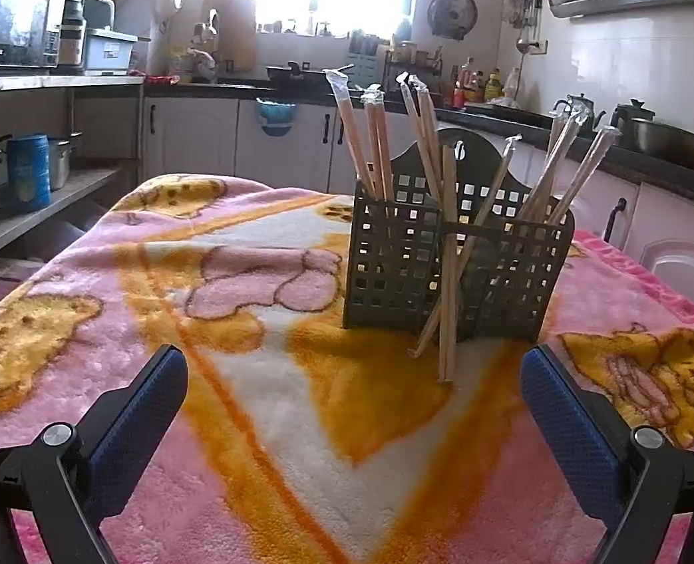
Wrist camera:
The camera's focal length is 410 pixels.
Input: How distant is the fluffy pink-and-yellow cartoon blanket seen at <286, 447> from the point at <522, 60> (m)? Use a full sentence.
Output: The real-world distance between the point at <522, 60> and the fluffy pink-and-yellow cartoon blanket seen at <286, 447> is approximately 2.224 m.
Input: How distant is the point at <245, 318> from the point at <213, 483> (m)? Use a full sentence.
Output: The real-world distance between the point at <213, 483> and the point at <245, 318> is approximately 0.159 m.
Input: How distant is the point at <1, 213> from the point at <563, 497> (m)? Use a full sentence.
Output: The real-world distance between the point at <563, 497> and the point at <1, 213> is approximately 1.195 m.
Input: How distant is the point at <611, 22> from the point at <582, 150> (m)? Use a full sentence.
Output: The real-world distance between the point at <582, 150> and the point at <611, 22> is approximately 0.994 m.
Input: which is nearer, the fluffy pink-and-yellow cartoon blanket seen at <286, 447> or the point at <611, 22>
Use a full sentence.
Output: Of the fluffy pink-and-yellow cartoon blanket seen at <286, 447> and the point at <611, 22>, the camera is closer to the fluffy pink-and-yellow cartoon blanket seen at <286, 447>.
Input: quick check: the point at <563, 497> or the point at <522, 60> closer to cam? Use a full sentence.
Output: When the point at <563, 497> and the point at <522, 60> are compared by distance to the camera, the closer is the point at <563, 497>.
